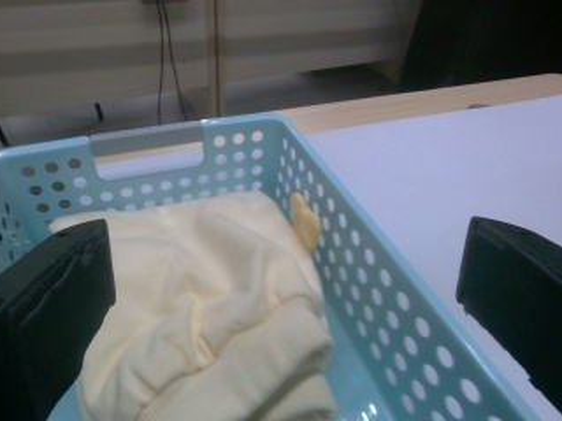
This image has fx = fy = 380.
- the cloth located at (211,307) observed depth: 7.6 inches
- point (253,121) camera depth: 11.3 inches
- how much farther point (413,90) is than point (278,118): 53.5 inches
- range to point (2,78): 43.7 inches
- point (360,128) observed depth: 18.1 inches
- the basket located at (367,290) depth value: 8.5 inches
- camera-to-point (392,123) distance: 18.7 inches
